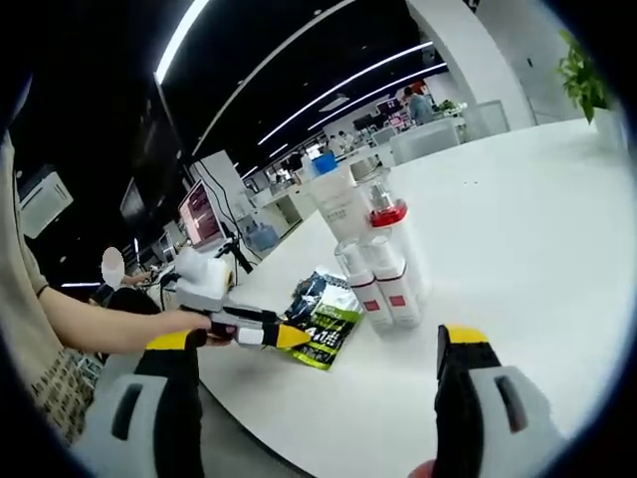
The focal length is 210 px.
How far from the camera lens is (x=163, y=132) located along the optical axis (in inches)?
17.69

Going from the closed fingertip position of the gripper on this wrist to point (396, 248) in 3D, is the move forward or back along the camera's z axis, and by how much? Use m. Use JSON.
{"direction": "forward", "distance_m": 0.058}

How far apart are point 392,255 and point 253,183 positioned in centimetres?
574.7

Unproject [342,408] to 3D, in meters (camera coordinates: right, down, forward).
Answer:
(0.027, 0.171, 0.159)

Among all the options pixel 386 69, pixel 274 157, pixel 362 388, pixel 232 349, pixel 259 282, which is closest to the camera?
pixel 362 388

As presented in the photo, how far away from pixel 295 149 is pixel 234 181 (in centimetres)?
192.5

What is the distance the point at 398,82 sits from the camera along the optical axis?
13.261 ft

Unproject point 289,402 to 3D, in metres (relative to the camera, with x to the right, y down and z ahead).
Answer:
(-0.032, 0.194, 0.191)

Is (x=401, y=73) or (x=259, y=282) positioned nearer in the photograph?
(x=259, y=282)

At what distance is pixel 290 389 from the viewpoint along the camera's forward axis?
8.24 inches

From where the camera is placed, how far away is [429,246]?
320 millimetres

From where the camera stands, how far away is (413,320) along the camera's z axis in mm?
200

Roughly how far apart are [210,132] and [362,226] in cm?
449.1

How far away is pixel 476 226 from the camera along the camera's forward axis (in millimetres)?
283

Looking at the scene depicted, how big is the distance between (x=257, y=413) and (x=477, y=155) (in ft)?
2.97

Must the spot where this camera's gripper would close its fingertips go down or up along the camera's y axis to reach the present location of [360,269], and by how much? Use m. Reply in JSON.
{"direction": "up", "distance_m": 0.026}

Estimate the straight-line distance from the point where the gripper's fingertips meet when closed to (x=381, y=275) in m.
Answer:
0.08

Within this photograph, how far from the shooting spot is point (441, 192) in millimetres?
467

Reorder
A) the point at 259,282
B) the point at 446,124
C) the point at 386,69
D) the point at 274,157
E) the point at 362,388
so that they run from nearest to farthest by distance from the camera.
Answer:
1. the point at 362,388
2. the point at 259,282
3. the point at 446,124
4. the point at 386,69
5. the point at 274,157

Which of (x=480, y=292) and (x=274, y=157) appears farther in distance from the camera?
(x=274, y=157)

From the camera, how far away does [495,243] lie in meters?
0.23

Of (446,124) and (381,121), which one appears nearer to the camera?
(446,124)

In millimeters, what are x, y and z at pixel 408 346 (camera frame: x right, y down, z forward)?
(100, 116, 190)

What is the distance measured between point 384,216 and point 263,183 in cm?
564.2

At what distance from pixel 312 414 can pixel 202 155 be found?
530.3cm

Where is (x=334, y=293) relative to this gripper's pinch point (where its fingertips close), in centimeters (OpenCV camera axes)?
(1.8, 3.3, 20.3)

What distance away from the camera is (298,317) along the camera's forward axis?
12.42 inches
